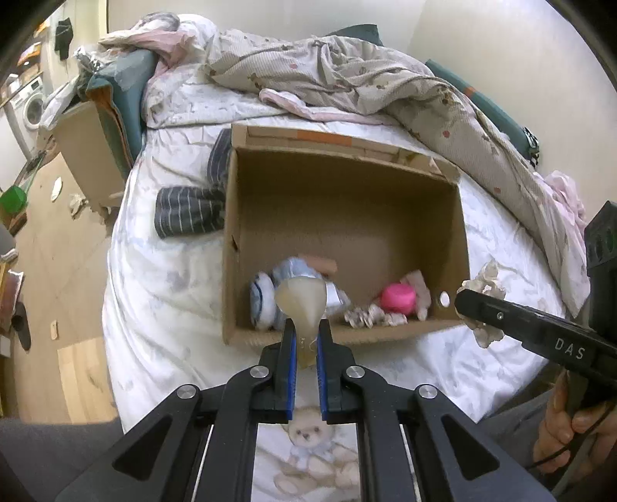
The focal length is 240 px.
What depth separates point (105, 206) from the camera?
0.757 m

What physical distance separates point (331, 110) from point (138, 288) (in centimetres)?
66.6

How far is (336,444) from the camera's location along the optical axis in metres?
0.221

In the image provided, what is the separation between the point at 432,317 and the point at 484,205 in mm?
453

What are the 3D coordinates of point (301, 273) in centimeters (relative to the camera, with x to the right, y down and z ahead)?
(-0.5, 1.1, 26.3)

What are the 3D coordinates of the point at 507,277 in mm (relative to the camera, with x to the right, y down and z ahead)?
(455, 34, 391)

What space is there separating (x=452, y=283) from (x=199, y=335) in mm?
334

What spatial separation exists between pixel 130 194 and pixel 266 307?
0.345 meters

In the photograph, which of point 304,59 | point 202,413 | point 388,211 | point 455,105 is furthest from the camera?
point 304,59

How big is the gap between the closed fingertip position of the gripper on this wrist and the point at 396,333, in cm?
14.7

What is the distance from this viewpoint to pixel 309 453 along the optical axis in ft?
0.692

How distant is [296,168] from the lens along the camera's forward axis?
0.251 metres

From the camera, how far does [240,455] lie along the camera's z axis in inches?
1.67

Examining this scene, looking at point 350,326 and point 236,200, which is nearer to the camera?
point 236,200

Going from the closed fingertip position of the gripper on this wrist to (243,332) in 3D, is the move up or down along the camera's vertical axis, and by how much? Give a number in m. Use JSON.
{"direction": "down", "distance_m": 0.037}

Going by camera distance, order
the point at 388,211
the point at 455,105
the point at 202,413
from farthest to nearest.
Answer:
the point at 455,105 > the point at 388,211 > the point at 202,413

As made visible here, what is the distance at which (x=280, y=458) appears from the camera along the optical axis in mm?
202

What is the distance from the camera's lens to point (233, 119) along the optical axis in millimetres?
503

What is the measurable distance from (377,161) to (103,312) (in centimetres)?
41.8

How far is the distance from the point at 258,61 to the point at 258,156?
23.12 inches

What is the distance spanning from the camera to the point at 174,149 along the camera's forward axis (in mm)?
420

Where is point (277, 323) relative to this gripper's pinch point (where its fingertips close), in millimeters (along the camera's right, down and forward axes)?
(-30, 30, 121)

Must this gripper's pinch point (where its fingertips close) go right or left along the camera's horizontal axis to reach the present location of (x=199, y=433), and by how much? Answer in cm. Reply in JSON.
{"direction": "left", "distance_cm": 3.3}

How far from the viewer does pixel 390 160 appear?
0.410 m

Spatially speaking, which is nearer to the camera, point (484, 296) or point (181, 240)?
point (484, 296)

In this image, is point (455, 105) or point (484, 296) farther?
point (455, 105)

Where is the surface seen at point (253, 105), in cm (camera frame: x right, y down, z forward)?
(-14.3, -43.4, 54.3)
